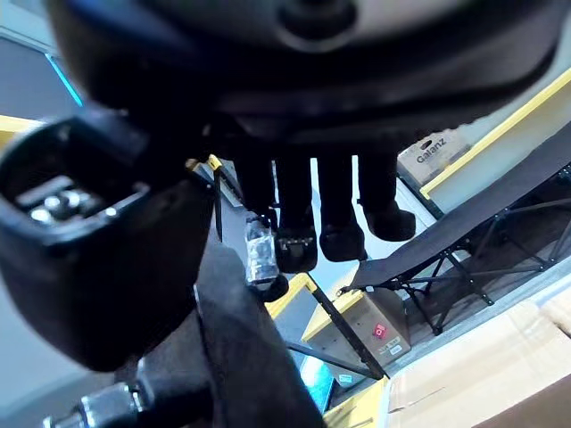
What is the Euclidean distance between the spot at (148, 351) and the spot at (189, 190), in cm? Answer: Roughly 4.7 cm in a straight line.
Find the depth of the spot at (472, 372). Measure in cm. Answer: Its depth is about 33.0 cm.
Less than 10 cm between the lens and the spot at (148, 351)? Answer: Yes.
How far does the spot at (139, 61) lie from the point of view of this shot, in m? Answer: The camera is 0.046 m from the spot at (139, 61).
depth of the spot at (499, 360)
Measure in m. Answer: Looks like 0.317 m.
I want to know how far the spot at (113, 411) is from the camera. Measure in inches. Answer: That's 3.8 in.
